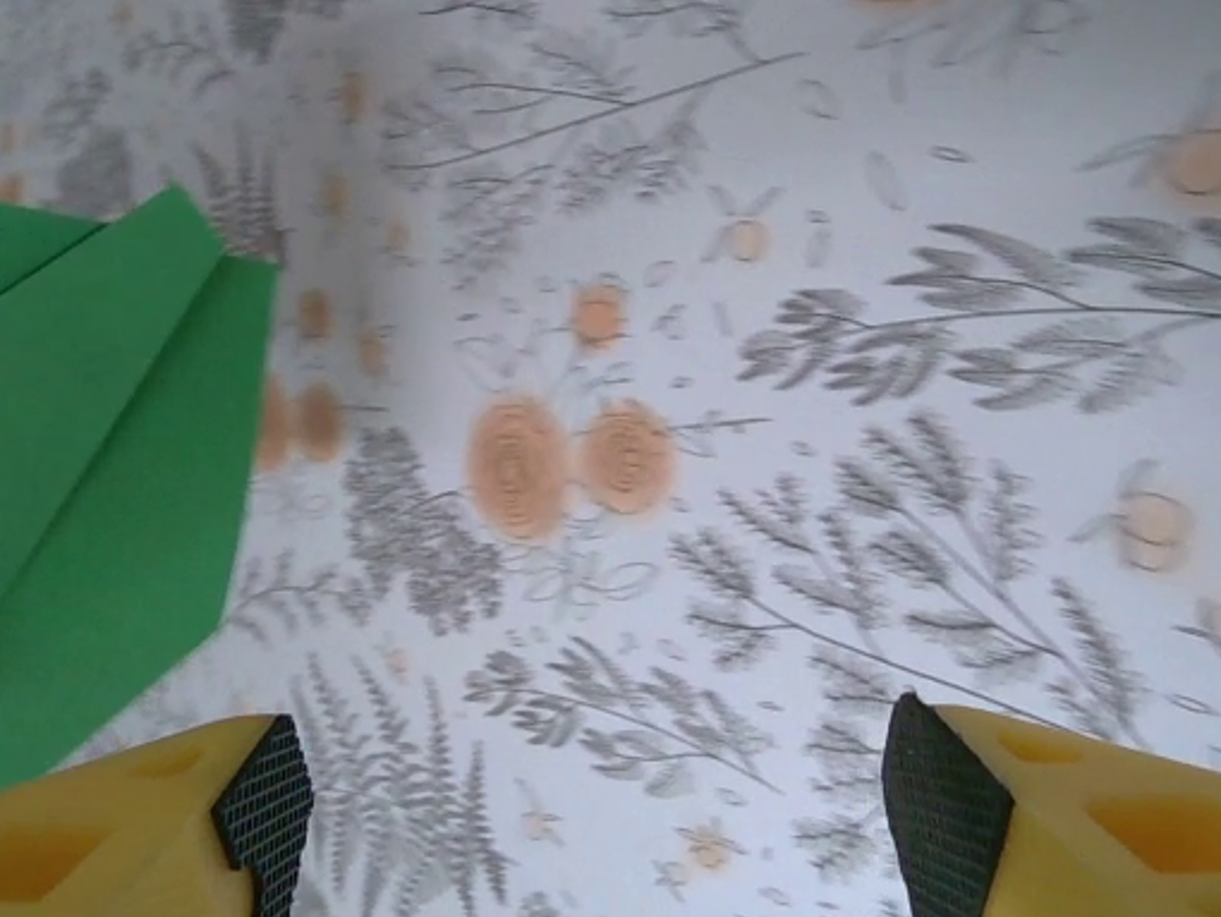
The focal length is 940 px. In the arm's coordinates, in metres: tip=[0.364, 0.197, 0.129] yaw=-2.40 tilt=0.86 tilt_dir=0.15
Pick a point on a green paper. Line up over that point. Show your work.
Green paper: at (32, 470)
Spot straight below the gripper: (1017, 578)
Gap right in the image ≈ -0.173 m
Gap up in the image ≈ 0.020 m
Image right, in the arm's axes = (cos(yaw), sin(yaw)) = (cos(-2.40), sin(-2.40)) = (-0.737, -0.675)
Image up, in the arm's axes = (-sin(yaw), cos(yaw)) = (0.675, -0.737)
Move = gap right · image right + gap up · image up = -0.173 · (-0.737, -0.675) + 0.020 · (0.675, -0.737) = (0.141, 0.102) m
Target = tip + move = (0.364, 0.197) + (0.141, 0.102) = (0.505, 0.299) m
Distance to move = √(0.141² + 0.102²) = 0.174 m
Lined up to begin with (within 0.02 m)? 0.174 ≥ 0.02, so no
